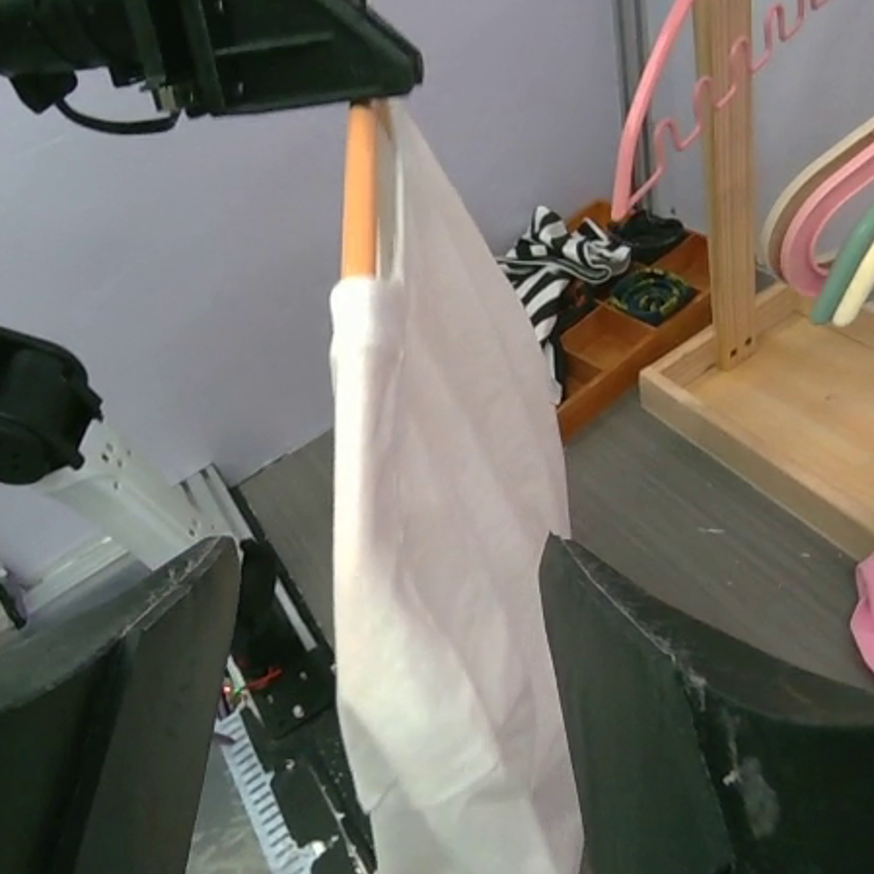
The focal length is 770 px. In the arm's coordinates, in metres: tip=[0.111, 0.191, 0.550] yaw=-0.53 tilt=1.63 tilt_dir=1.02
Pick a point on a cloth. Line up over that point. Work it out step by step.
Cloth: at (450, 456)
Going straight down, the gripper lands at: (490, 762)
Gap right in the image ≈ -0.002 m
Gap up in the image ≈ 0.103 m
Image right, in the arm's axes = (cos(yaw), sin(yaw)) = (cos(-0.53), sin(-0.53)) = (0.863, -0.506)
Image up, in the arm's axes = (-sin(yaw), cos(yaw)) = (0.506, 0.863)
Move = gap right * image right + gap up * image up = -0.002 * (0.863, -0.506) + 0.103 * (0.506, 0.863) = (0.050, 0.090) m
Goal = tip + move = (0.111, 0.191) + (0.050, 0.090) = (0.161, 0.281) m
Distance to move = sqrt(0.050^2 + 0.090^2) = 0.103 m
Lined up to begin with (within 0.02 m)? 0.103 >= 0.02, so no
